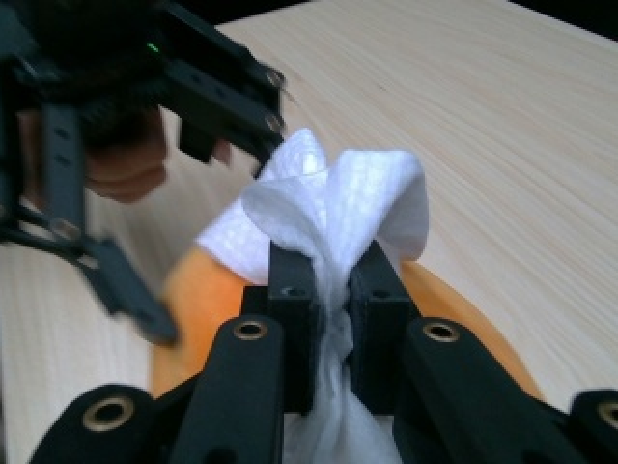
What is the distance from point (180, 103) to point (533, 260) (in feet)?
0.729

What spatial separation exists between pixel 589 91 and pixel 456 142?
150 mm

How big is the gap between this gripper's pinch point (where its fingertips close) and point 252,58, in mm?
103

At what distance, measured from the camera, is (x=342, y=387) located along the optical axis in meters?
0.084

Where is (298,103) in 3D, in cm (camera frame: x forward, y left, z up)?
(38.5, 1.0, 11.8)

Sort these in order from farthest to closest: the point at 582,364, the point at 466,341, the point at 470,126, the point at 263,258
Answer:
the point at 470,126 > the point at 582,364 > the point at 263,258 > the point at 466,341

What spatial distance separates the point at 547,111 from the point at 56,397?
415mm

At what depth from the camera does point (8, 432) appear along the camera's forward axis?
190mm

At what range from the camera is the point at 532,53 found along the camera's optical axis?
1.458 ft

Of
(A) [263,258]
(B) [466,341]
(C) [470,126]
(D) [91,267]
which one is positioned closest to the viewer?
(B) [466,341]

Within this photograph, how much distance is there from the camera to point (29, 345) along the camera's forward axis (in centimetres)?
22.1

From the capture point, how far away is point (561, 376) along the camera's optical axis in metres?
0.214

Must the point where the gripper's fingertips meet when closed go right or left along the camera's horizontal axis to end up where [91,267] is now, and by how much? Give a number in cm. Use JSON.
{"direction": "left", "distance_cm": 6.8}

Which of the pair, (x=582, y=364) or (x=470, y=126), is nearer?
(x=582, y=364)

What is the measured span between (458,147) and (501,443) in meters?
0.318

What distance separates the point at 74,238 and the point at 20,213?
18mm

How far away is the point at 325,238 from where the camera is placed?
91 mm

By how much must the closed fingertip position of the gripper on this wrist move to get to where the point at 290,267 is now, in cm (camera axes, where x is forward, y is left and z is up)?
(-2.7, 0.4, -0.1)

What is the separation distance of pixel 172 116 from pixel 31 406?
0.853 ft

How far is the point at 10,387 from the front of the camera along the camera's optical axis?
0.205 metres

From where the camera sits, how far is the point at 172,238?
0.903 feet

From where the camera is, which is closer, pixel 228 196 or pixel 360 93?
pixel 228 196

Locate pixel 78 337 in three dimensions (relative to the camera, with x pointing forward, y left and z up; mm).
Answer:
(225, 129, -59)

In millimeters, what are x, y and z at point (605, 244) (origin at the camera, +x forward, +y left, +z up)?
(272, -182, -8)

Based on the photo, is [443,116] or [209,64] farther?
[443,116]

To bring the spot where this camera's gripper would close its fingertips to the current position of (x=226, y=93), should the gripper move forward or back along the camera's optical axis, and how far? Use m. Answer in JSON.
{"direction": "forward", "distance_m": 0.048}

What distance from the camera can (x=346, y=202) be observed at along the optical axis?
94 millimetres
